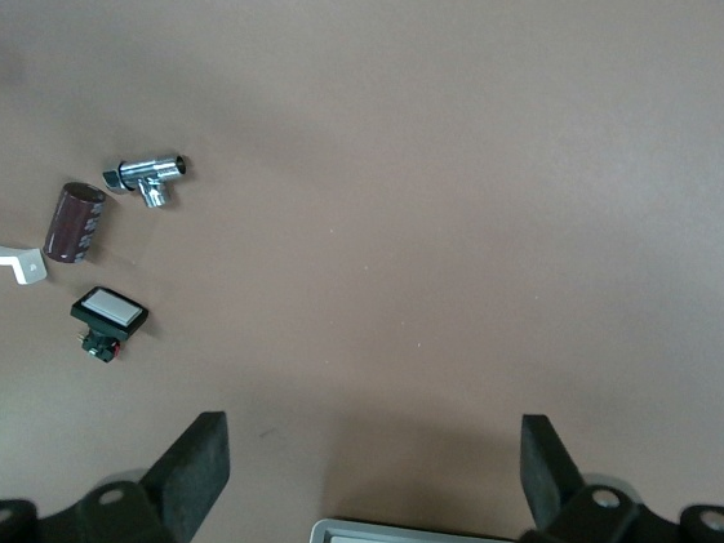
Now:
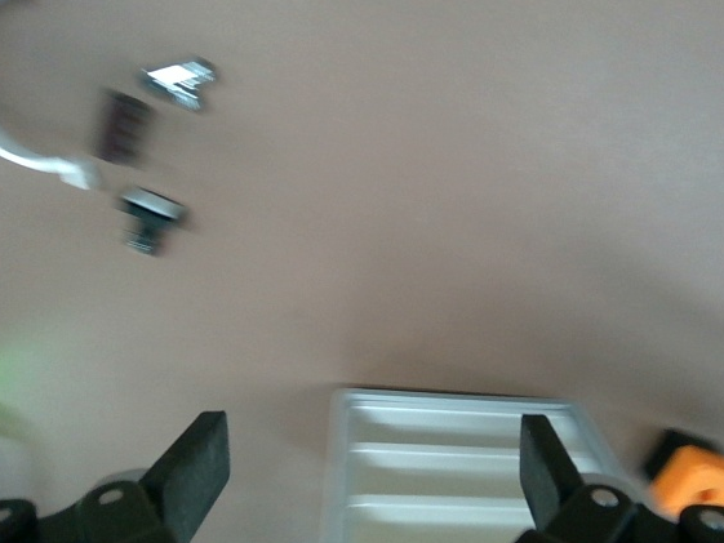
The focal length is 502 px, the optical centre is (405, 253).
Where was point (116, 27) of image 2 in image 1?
[79, 110]
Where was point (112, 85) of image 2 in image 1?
[75, 175]
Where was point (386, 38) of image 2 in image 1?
[387, 140]
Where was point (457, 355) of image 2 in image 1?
[450, 491]
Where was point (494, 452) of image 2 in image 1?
out of view
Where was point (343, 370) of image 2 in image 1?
[318, 497]
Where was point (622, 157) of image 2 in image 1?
[659, 290]
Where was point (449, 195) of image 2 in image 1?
[451, 318]
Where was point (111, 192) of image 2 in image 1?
[65, 287]
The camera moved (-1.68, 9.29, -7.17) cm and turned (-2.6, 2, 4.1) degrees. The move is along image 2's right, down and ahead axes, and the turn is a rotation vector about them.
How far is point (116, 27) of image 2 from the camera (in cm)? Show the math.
In image 1: (79, 110)
Lens distortion: small
Without the rotation = (79, 110) rotated by (2.6, -2, -4.1) degrees = (38, 107)
Disparity in y = 107 - 27 = 80 px
Pixels from centre = 107 - 253 = -146 px
Depth = (focal length * move down - pixels from centre * move ahead) / disparity = (502 * 9.29 - (-146) * (-7.17)) / 80 = (4663.58 - 1046.82) / 80 = 3616.76 / 80 = 45.2 cm
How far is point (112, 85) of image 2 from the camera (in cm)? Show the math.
In image 1: (75, 175)
Lens distortion: small
Without the rotation = (75, 175) rotated by (2.6, -2, -4.1) degrees = (41, 175)
Disparity in y = 175 - 85 = 90 px
Pixels from centre = 175 - 253 = -78 px
Depth = (focal length * move down - pixels from centre * move ahead) / disparity = (502 * 9.29 - (-78) * (-7.17)) / 90 = (4663.58 - 559.26) / 90 = 4104.32 / 90 = 45.6 cm
